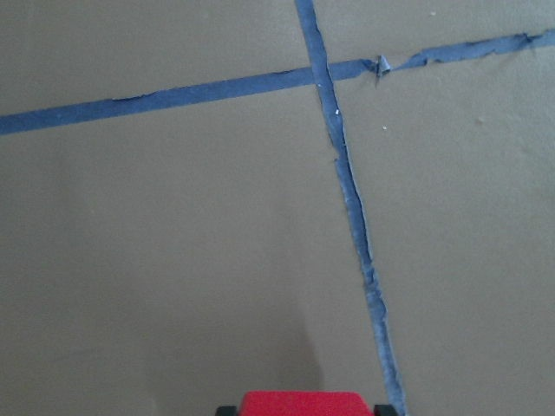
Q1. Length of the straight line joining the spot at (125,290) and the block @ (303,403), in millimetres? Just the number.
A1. 96

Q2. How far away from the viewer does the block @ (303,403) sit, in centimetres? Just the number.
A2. 15.3

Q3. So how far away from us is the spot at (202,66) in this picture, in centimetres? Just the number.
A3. 21.3

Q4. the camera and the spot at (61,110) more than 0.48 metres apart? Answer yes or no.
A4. No.

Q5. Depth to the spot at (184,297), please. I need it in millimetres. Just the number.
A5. 192

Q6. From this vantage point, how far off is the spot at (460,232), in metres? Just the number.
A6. 0.210

